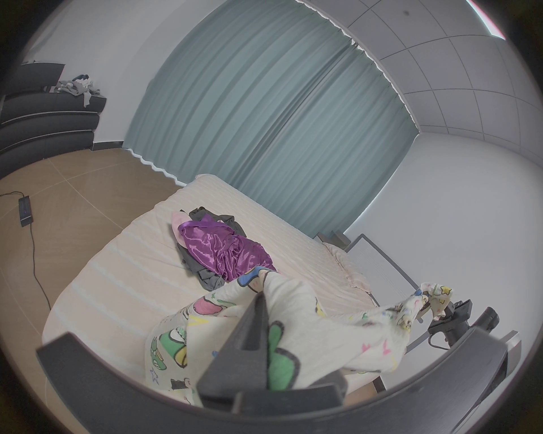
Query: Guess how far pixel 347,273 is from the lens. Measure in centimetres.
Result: 132.2cm
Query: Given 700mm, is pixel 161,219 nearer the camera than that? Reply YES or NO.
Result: YES
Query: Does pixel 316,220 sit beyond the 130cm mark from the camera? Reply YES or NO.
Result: YES
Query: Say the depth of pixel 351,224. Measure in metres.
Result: 2.148m
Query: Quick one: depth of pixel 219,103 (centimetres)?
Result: 128.2cm
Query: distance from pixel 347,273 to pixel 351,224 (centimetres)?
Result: 106.6cm
